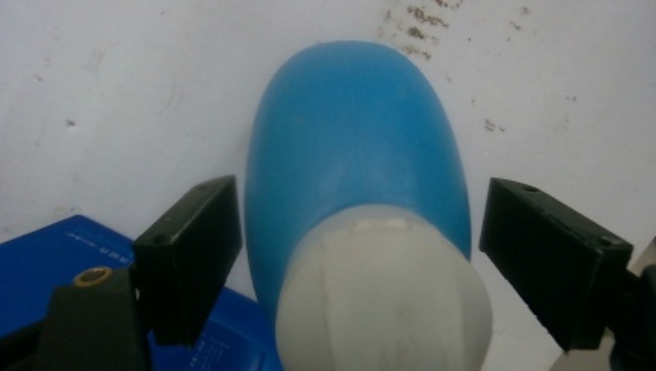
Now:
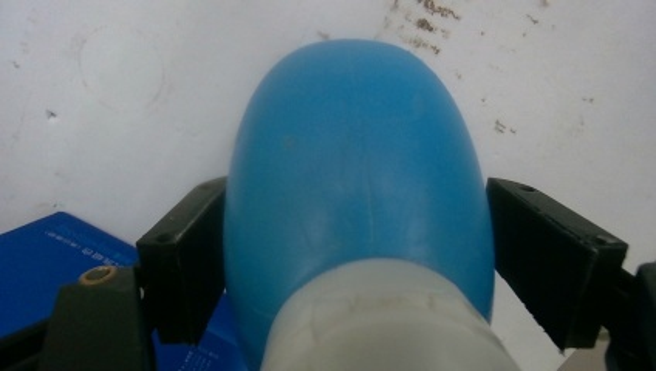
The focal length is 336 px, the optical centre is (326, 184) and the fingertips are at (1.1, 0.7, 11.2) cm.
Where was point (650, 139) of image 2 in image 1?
[632, 135]
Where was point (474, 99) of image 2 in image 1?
[464, 100]
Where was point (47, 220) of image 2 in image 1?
[64, 223]
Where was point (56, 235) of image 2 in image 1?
[75, 235]
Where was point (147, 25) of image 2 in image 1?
[160, 39]
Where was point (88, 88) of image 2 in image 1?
[105, 99]
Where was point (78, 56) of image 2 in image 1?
[96, 69]
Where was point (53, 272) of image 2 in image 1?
[74, 269]
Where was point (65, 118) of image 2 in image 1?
[83, 126]
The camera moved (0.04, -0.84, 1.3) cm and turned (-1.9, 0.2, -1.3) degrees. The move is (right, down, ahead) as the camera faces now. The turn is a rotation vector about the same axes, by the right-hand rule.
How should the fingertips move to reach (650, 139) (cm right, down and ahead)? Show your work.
Same point in image 1: (632, 135)
Lens distortion: small
Without the rotation = (632, 135) rotated by (1.9, -0.2, 1.3) degrees = (633, 131)
Parallax in x = 633 − 650 = -17 px
Pixels from centre = 633 − 326 = 307 px
Depth = (focal length × move right − pixels from centre × move ahead) / parallax = (336 × 0.04 − 307 × 1.3) / (-17) = (13.44 − 399.1) / (-17) = -385.66 / (-17) = 22.7 cm
Right of the camera ≈ 22.1 cm
Down from the camera ≈ -3.1 cm
From the fingertips = (right, down, depth) − fingertips = (22.1, -3.1, 22.7) − (1.1, 0.7, 11.2) = (21.0, -3.8, 11.5) cm
Between the fingers? no
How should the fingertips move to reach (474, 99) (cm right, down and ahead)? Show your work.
Same point in image 1: (464, 100)
Lens distortion: small
Without the rotation = (464, 100) rotated by (1.9, -0.2, 1.3) degrees = (466, 91)
Parallax in x = 466 − 474 = -8 px, too small to triangulate
Depth by eye ≈ 21.0 cm
Right of the camera = (x − centre x) × depth / focal length = (474 − 326) × 21.0 / 336 = 9.2 cm
Down from the camera = (y − centre y) × depth / focal length = (99 − 184) × 21.0 / 336 = -5.3 cm
From the fingertips = (right, down, depth) − fingertips = (9.2, -5.3, 21.0) − (1.1, 0.7, 11.2) = (8.1, -6.0, 9.8) cm
Between the fingers? no
